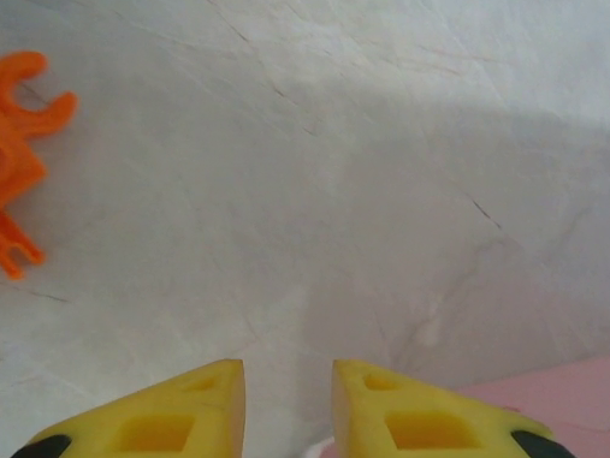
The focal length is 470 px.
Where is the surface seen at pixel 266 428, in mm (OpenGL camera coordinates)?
(-11, -57, -138)

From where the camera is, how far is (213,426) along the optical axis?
2.62 inches

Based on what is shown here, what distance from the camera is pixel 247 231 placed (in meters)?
0.134

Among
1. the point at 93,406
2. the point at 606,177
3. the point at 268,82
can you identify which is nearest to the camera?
the point at 93,406

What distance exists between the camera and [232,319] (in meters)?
0.133

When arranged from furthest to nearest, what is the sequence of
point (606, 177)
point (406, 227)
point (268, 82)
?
point (606, 177) > point (406, 227) > point (268, 82)

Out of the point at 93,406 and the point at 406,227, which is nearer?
the point at 93,406

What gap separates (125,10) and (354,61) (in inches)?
2.81

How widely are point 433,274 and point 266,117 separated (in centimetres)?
8.1

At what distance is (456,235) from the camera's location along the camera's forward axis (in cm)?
17.5

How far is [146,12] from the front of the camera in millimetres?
119

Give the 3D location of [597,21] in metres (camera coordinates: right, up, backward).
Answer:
(0.135, 0.096, -0.218)

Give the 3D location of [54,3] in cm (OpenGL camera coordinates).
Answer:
(-6.1, 5.5, -10.9)

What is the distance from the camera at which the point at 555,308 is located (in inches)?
7.99

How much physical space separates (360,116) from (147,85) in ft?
0.222

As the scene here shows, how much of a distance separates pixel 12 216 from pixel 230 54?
71 mm

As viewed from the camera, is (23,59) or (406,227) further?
(406,227)

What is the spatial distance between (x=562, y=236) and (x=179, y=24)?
0.574 feet

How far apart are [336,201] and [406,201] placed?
0.028 m

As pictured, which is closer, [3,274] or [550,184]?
[3,274]

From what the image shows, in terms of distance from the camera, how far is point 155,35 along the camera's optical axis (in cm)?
12.1

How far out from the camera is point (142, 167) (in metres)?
0.120

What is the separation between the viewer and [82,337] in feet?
0.372
